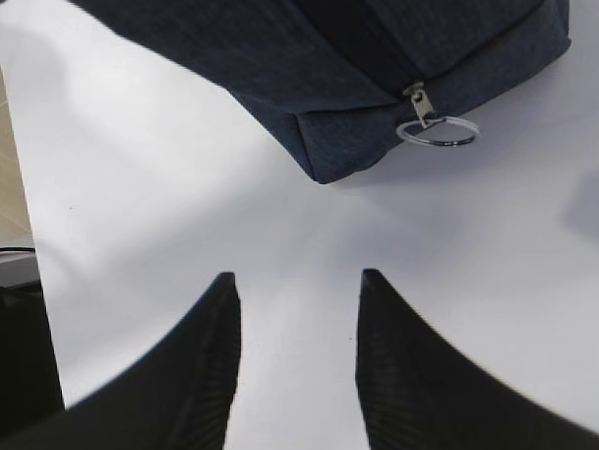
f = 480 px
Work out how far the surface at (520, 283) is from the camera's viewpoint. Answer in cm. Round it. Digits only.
21
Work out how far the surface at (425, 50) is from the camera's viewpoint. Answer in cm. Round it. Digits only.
14
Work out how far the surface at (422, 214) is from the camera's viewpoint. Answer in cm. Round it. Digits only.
23
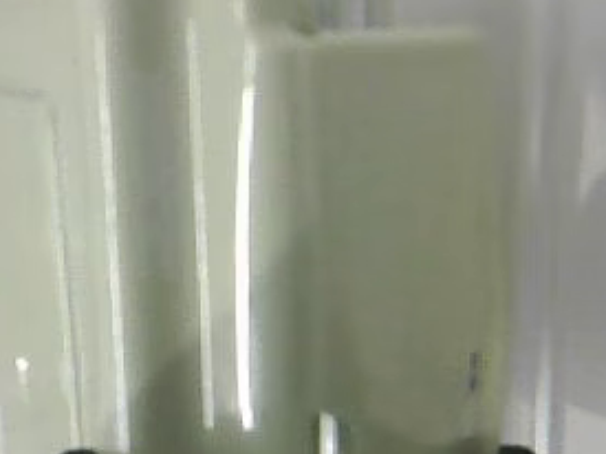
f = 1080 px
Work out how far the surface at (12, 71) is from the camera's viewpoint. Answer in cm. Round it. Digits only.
12
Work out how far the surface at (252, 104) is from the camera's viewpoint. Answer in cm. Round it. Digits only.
9
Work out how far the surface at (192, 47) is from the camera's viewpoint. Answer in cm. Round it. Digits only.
10
